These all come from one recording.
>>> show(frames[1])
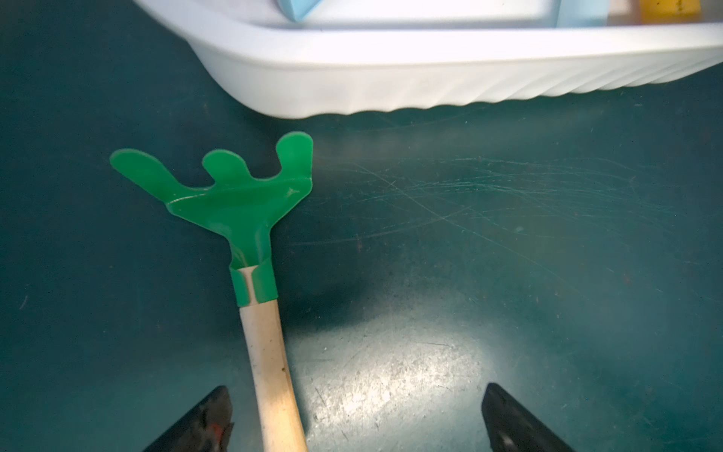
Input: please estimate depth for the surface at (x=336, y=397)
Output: Around 143 millimetres.
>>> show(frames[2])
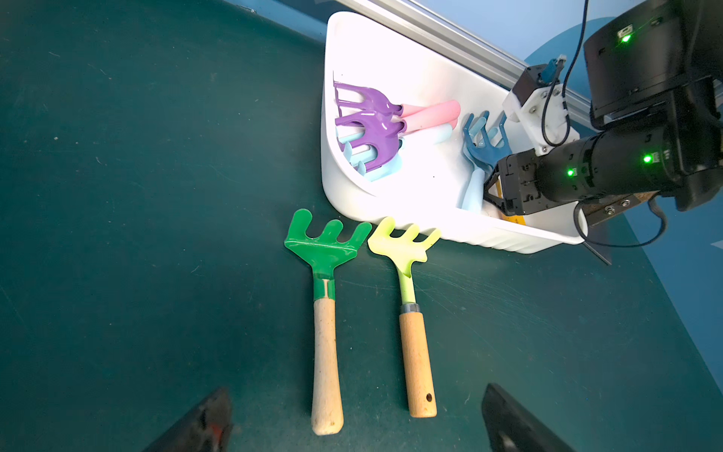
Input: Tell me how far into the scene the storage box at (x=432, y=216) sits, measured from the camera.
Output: 240 millimetres from the camera.
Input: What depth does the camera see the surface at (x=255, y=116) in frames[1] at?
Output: Looks like 133 millimetres.
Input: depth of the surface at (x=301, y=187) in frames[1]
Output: 134 millimetres from the camera.
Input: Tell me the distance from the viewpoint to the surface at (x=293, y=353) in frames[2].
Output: It's about 195 millimetres away.
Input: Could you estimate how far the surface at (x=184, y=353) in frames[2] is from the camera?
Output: It's roughly 170 millimetres from the lens.
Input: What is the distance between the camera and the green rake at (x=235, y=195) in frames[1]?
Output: It's 127 millimetres away.
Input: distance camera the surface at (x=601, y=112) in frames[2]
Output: 201 millimetres.
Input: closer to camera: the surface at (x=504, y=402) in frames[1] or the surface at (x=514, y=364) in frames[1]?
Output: The surface at (x=504, y=402) in frames[1] is closest.
